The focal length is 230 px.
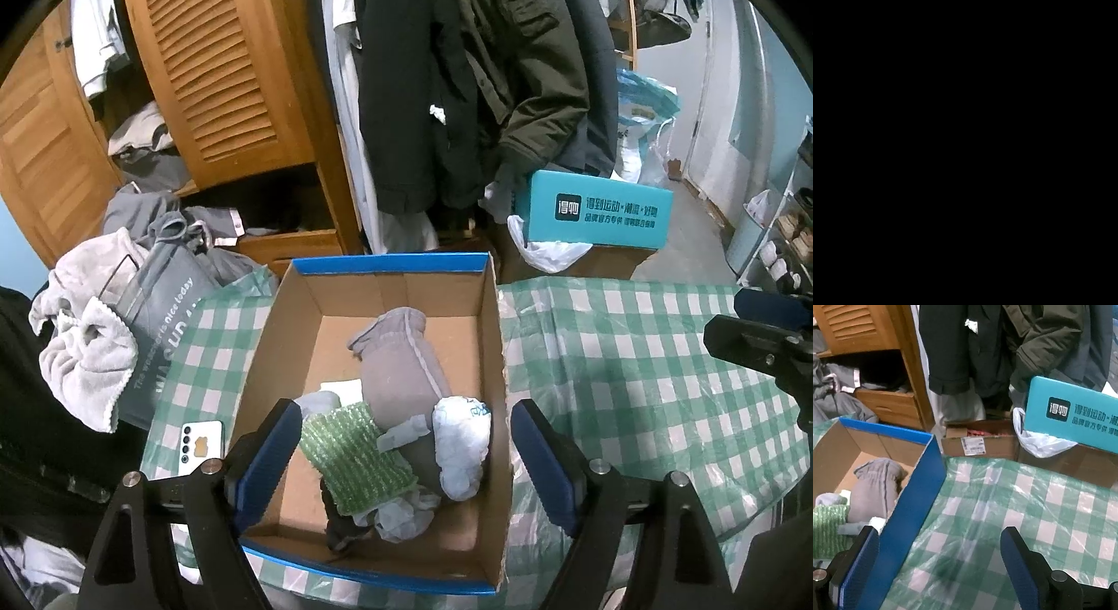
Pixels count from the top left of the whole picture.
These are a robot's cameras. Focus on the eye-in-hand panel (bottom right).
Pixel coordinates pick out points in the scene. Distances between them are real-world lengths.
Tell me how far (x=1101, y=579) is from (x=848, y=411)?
1.033 metres

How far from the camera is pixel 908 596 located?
286mm

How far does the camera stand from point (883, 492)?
0.355 m

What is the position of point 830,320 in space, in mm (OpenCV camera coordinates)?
(-494, -542, 636)

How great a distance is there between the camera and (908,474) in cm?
42.4

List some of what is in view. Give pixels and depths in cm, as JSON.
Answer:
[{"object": "green cloth", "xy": [824, 533], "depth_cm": 29.1}, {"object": "teal box", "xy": [1092, 419], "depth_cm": 45.6}, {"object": "glove", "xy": [872, 493], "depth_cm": 35.0}]

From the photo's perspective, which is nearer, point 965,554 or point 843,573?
point 843,573

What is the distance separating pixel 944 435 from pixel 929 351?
1.331 ft

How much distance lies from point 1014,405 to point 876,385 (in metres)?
0.699

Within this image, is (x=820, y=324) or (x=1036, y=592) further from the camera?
(x=820, y=324)

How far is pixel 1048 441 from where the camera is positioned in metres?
0.516

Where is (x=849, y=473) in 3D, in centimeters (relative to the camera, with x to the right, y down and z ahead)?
(-25.2, 3.3, 44.6)

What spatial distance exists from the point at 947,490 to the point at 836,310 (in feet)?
2.475

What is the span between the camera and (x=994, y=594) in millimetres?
279

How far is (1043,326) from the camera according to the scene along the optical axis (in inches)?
16.15

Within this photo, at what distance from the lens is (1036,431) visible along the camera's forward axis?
1.717 ft

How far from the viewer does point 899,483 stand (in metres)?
0.412

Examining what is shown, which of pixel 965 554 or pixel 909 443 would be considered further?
pixel 909 443
